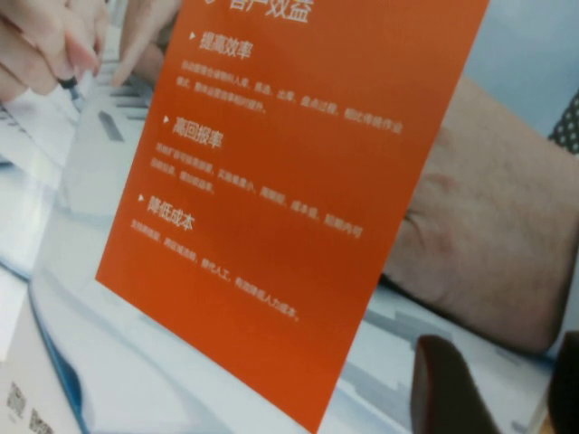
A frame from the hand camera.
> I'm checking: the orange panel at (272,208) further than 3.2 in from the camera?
Yes.
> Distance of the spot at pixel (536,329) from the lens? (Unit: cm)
12.7 cm.
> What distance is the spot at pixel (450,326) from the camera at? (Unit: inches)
5.5 in.
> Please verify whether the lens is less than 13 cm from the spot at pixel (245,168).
No.
